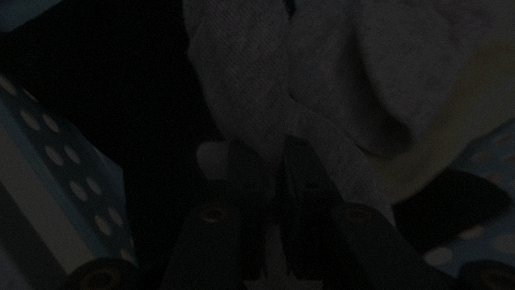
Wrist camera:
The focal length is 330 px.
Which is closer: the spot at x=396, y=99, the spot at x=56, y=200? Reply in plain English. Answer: Looks like the spot at x=56, y=200.
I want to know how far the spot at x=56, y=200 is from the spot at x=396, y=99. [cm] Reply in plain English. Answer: Best guess: 12.8 cm.
